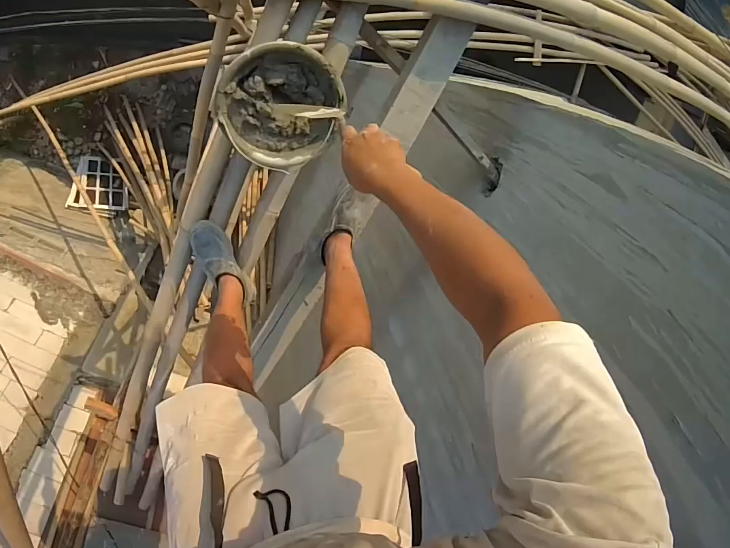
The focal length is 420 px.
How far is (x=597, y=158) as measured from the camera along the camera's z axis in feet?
2.884

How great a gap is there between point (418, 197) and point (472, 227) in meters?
0.075

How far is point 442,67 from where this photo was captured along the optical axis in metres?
0.997

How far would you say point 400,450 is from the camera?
2.092 feet

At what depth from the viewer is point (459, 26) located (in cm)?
93.6

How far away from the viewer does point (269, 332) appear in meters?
1.322

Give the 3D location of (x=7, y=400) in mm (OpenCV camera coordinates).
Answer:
(-2312, 960, 1959)

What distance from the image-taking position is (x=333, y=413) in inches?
26.64

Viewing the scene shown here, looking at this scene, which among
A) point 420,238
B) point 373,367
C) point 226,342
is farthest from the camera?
point 226,342

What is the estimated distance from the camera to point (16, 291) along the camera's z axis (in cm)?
273.6

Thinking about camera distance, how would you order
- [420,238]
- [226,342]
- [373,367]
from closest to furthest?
[420,238] → [373,367] → [226,342]

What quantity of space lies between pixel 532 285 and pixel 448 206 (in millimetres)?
129

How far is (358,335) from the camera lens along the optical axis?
868mm

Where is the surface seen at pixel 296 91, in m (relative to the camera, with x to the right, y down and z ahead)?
(-0.132, -0.378, 0.805)

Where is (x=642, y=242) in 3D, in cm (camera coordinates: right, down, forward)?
(57.6, -4.4, 71.7)

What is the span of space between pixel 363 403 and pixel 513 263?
16.47 inches

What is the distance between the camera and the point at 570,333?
30.0 cm

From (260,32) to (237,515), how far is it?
0.980m

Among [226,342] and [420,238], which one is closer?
[420,238]

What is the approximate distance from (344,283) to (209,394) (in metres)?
0.404

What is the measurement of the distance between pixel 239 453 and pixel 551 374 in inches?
20.46

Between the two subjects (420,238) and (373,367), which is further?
(373,367)
